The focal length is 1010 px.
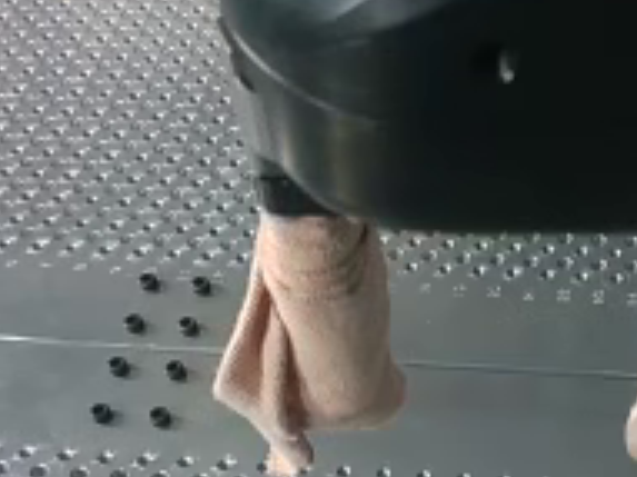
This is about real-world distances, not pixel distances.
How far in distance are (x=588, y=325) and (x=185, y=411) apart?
0.728 ft

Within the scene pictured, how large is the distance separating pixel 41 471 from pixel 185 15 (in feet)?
1.265

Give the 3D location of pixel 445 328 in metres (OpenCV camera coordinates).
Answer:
(0.069, 0.049, 0.555)

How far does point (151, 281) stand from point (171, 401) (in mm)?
85

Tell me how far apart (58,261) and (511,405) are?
27.9 centimetres

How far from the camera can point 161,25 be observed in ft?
2.549

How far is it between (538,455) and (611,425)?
42mm

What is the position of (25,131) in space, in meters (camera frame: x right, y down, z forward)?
(-0.188, -0.068, 0.705)

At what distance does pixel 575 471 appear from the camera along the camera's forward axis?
483 millimetres

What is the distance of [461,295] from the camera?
570mm

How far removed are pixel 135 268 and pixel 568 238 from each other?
25.4 centimetres

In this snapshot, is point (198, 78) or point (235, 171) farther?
point (198, 78)

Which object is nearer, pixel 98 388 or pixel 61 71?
pixel 98 388

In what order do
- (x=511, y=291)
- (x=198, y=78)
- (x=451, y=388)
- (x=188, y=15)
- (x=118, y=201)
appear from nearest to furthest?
(x=451, y=388)
(x=511, y=291)
(x=118, y=201)
(x=198, y=78)
(x=188, y=15)

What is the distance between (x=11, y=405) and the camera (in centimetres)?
55.0

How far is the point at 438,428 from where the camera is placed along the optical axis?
51.0 centimetres

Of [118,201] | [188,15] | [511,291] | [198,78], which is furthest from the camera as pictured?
[188,15]

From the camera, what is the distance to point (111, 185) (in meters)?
0.662

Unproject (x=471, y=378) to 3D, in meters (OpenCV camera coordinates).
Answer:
(0.081, 0.074, 0.530)

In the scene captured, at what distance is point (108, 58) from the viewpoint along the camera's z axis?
2.474 ft

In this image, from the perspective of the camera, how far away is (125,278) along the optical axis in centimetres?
60.5

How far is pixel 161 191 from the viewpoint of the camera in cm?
65.4
